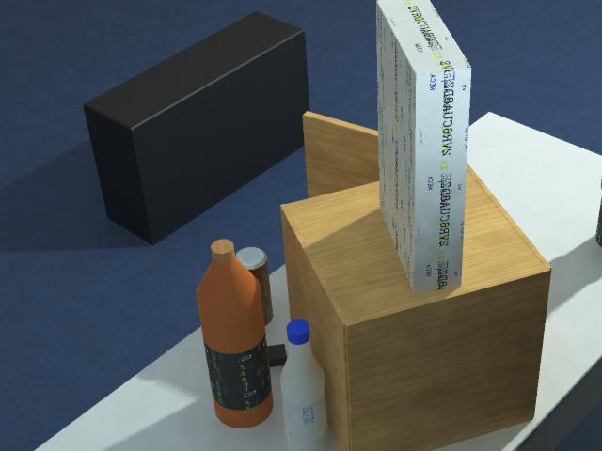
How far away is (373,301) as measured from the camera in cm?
132.3

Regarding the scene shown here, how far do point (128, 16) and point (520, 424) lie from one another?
9.676 feet

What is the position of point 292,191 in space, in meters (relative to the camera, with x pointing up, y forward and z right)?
(0.102, 3.131, -0.026)

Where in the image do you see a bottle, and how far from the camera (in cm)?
(303,393), 140.8 cm

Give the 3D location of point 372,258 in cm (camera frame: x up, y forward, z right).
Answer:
(-4.4, 138.7, 9.3)

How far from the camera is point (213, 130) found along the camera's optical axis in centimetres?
296.2

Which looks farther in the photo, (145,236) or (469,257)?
(145,236)

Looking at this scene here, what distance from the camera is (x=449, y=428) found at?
4.846ft

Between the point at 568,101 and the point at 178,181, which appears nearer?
the point at 178,181

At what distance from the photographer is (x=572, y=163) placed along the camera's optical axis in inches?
79.19

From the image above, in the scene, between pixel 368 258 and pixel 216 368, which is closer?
pixel 368 258

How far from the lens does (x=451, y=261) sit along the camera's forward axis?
1307 mm

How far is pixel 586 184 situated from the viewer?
1.956 metres

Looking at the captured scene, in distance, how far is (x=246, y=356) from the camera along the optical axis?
145.9 cm

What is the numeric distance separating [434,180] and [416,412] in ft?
1.217

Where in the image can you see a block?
(277, 355)

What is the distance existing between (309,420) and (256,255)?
1.016 feet

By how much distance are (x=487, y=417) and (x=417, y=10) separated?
1.943 ft

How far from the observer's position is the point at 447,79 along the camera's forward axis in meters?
1.142
